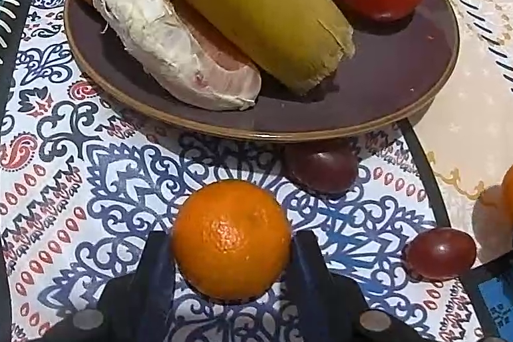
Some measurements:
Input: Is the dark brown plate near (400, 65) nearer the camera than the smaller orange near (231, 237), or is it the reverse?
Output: the smaller orange
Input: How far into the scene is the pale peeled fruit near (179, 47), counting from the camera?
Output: 0.134m
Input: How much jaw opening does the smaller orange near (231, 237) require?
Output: 0.034m
